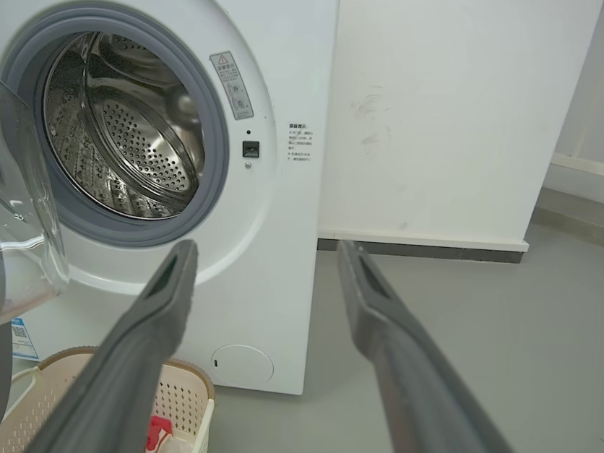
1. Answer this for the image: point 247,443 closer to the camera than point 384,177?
Yep.
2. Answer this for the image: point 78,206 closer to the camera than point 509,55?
Yep.
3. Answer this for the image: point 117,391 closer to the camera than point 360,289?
Yep.
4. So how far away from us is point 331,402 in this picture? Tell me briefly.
0.701 metres.
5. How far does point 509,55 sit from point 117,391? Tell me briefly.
Straight line: 1.162 metres.
